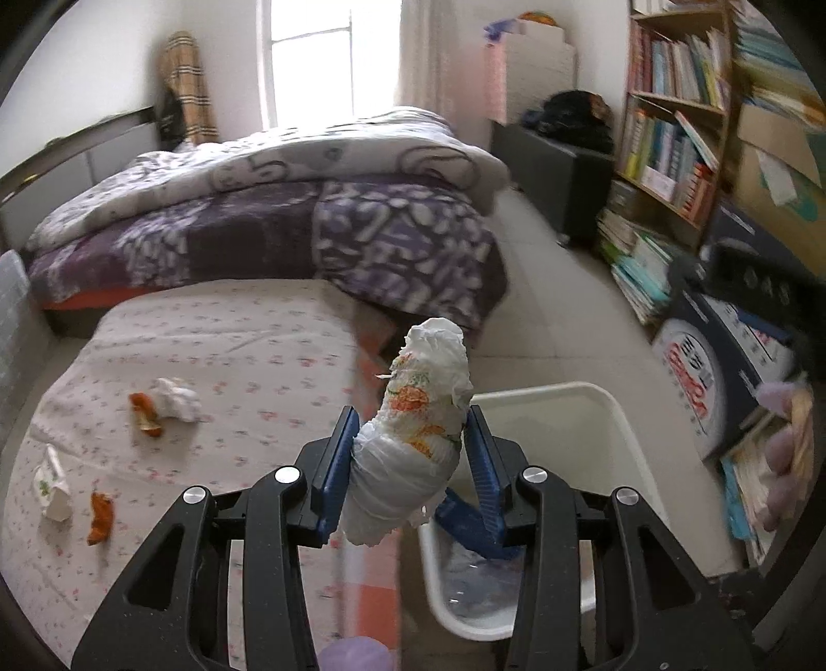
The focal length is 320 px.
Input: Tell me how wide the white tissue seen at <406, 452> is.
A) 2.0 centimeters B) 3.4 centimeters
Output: B
